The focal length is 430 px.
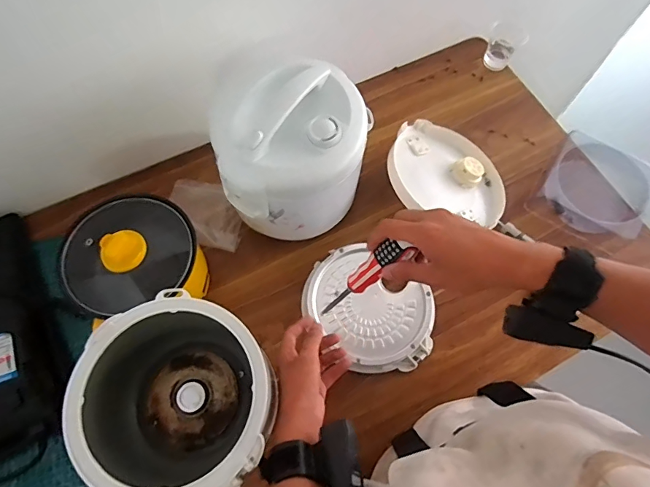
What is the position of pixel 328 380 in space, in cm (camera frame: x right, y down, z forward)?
(0.5, 17.6, 55.0)

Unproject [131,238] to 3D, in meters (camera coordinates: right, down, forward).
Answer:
(-0.243, -0.007, 0.538)

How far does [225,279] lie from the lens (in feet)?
2.182

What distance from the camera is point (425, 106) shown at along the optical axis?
2.714ft

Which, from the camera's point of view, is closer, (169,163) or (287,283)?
(287,283)

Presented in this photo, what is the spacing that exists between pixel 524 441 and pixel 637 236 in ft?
1.828

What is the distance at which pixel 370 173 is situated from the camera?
0.744m

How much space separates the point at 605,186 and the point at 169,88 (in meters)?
0.769

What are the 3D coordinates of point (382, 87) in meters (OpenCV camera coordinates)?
(0.114, -0.308, 0.843)

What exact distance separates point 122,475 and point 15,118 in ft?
1.624

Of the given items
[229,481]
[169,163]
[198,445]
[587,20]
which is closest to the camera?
[229,481]

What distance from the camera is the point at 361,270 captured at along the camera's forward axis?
482 millimetres

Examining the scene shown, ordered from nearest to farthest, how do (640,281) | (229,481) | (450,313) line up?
(640,281) → (229,481) → (450,313)

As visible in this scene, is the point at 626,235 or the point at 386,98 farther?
the point at 386,98

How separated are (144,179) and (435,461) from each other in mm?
650

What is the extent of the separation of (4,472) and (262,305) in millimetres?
392

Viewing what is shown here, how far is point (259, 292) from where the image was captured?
66.7cm

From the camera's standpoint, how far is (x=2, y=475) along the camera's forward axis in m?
0.554

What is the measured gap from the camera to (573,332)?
1.252 feet

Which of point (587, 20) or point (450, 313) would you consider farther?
point (587, 20)

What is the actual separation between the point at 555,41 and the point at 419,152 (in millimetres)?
933

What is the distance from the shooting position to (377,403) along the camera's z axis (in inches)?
23.84

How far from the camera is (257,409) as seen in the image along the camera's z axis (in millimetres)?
444
